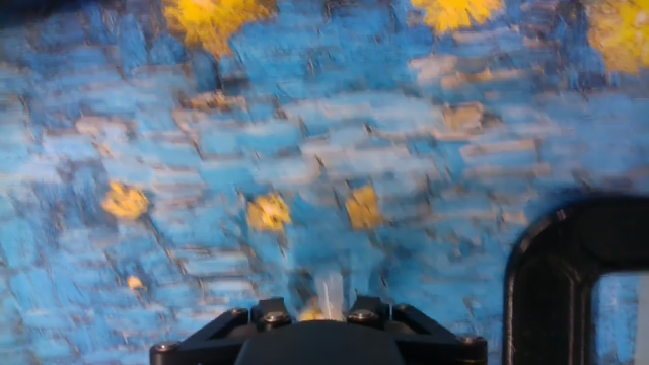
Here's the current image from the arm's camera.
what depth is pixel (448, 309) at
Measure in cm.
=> 26.9 cm
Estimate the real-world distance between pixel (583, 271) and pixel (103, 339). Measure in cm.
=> 27.6 cm
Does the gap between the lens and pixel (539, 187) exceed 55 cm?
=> No
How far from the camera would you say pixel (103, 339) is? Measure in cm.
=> 27.3 cm
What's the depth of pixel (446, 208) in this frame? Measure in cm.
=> 25.7 cm
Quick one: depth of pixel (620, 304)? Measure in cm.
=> 26.8 cm
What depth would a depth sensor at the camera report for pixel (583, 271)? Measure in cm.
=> 25.1 cm
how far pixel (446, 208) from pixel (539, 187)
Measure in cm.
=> 5.2 cm
